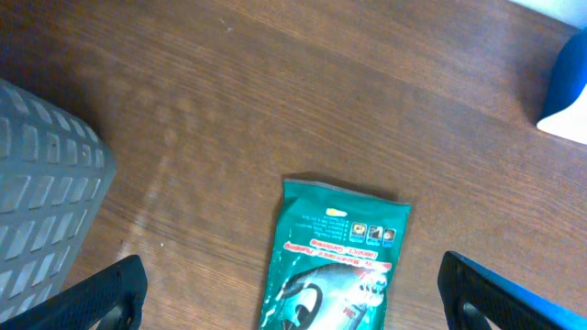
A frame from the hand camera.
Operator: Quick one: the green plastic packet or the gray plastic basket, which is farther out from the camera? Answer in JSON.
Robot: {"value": "green plastic packet"}
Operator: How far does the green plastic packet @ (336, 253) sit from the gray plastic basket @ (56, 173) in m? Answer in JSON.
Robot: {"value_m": 0.254}
